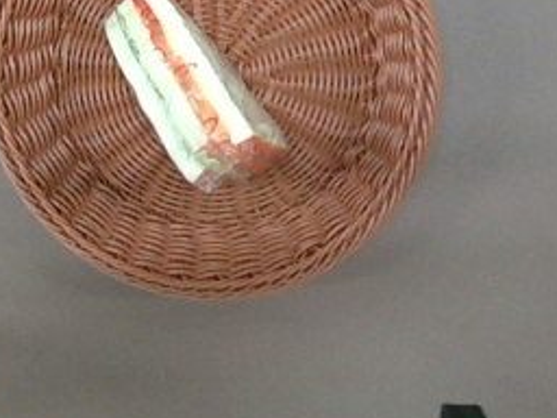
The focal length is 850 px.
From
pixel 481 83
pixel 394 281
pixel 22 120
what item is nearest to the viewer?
pixel 22 120

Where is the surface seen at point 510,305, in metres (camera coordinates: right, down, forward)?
(0.171, 0.070, 0.634)

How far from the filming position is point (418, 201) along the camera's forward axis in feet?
2.007

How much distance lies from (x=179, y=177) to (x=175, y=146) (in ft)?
0.362

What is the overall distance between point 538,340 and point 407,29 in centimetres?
26.4

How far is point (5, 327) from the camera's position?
63.7cm

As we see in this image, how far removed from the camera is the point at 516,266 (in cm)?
62.5

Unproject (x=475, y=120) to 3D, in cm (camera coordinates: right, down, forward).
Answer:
(13.9, -6.3, 59.6)

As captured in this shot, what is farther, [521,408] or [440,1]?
[521,408]

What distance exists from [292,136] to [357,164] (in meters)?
0.049

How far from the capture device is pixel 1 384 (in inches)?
25.54

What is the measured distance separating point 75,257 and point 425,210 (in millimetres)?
258

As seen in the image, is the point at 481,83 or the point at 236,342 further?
the point at 236,342

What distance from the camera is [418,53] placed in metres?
0.527

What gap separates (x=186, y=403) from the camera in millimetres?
654

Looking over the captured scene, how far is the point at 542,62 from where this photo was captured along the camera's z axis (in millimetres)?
585

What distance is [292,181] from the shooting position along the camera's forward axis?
0.595 metres

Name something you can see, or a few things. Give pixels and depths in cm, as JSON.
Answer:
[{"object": "sandwich", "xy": [188, 83], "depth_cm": 48.9}]
